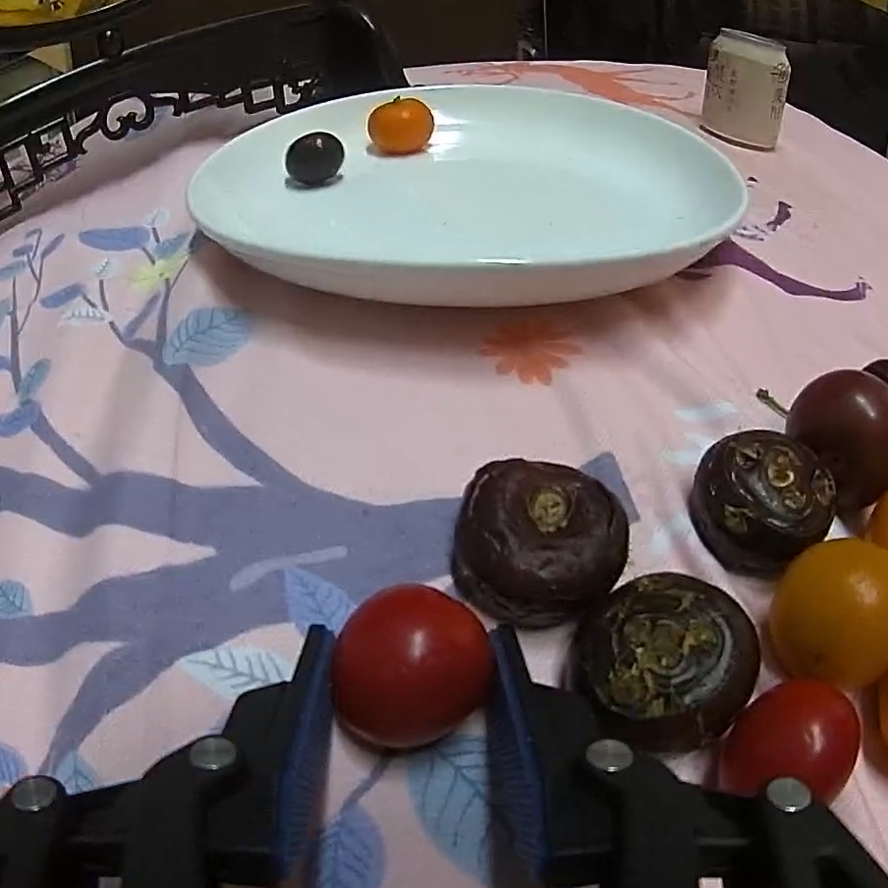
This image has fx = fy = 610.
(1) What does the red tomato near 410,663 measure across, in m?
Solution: 0.030
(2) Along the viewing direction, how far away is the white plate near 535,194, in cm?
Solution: 26.4
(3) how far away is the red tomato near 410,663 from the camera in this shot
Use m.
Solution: 0.103
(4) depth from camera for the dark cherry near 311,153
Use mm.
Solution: 266
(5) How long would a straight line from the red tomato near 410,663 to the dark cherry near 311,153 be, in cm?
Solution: 26.0
